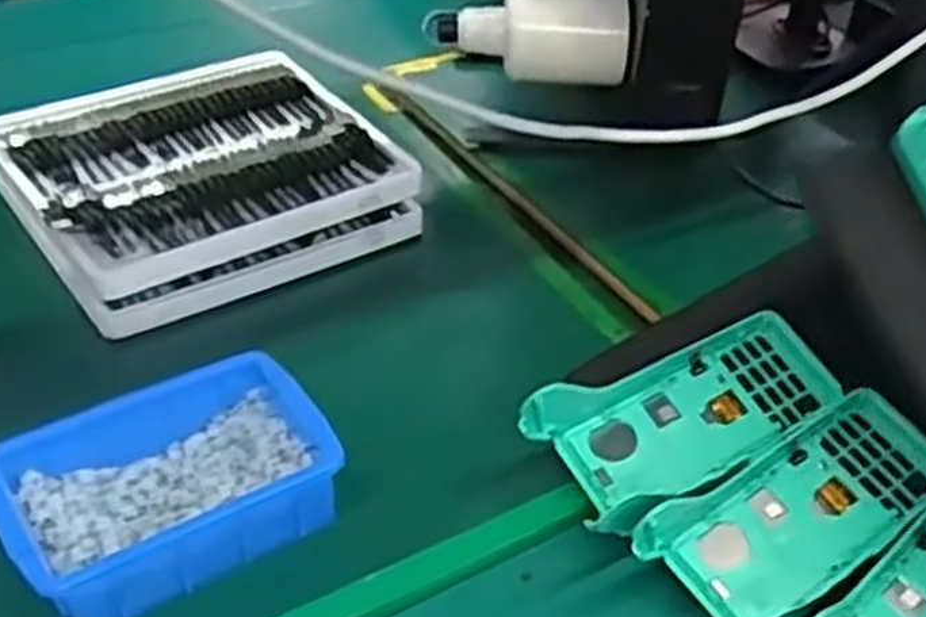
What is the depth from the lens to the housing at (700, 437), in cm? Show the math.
Opposite edges: (569, 472), (797, 335)
True size across the line of sight: about 14.5 cm
Size in pixels = sqrt((797 - 569)^2 + (472 - 335)^2) = 266 px
Focal length: about 1000 px
Distance from the camera = focal length * true size / size in pixels = 1000 * 14.5 / 266 = 54.5 cm
